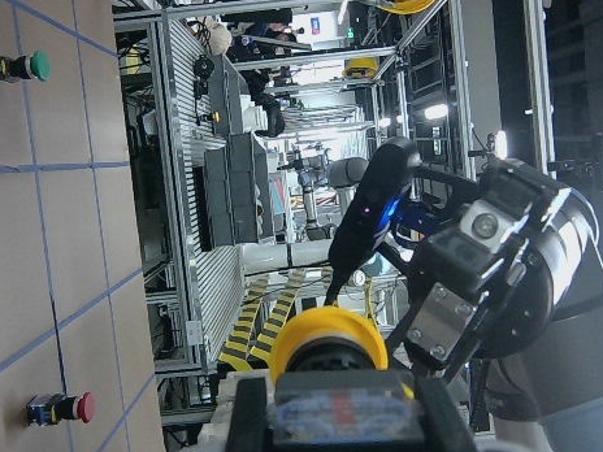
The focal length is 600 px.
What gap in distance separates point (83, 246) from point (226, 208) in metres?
1.216

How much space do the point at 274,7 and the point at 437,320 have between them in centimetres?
175.1

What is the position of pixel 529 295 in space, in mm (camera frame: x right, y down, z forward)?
(116, 35, 311)

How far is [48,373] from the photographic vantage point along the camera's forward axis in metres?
0.866

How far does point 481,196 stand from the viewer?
0.266 m

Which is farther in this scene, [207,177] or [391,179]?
[207,177]

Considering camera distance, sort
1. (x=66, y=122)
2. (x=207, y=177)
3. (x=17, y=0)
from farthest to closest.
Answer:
(x=207, y=177) > (x=66, y=122) > (x=17, y=0)

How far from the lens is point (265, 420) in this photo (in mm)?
139

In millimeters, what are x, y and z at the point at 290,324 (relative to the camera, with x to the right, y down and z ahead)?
(-4, 33, 204)

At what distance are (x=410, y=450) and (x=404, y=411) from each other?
0.012 meters

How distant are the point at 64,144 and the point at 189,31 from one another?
53.06 inches

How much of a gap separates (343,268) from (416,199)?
59mm

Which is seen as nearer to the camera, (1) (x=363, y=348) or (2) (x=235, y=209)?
(1) (x=363, y=348)

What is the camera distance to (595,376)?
0.390 m

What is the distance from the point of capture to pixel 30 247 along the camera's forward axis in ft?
2.757

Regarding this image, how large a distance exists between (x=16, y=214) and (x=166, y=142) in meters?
1.121

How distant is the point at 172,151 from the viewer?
1.902 metres

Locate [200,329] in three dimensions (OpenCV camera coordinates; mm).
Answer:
(-333, 341, 2006)

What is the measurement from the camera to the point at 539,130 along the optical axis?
1367 mm

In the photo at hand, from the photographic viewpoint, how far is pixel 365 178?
343 millimetres

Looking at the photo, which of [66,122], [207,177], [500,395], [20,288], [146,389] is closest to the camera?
[500,395]

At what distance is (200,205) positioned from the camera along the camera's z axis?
215.4 centimetres
